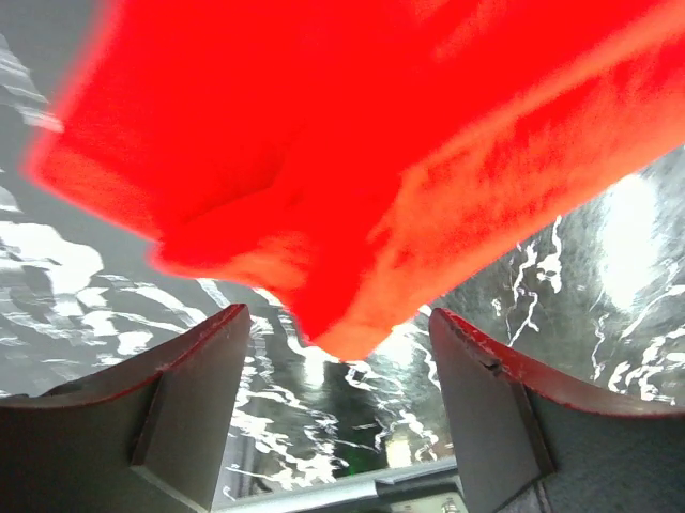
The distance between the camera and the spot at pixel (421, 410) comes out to 28.9 cm.
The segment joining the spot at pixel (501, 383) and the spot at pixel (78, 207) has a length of 16.8 cm.
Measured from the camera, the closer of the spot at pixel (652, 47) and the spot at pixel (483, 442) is the spot at pixel (483, 442).
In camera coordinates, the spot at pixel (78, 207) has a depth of 16.7 cm.
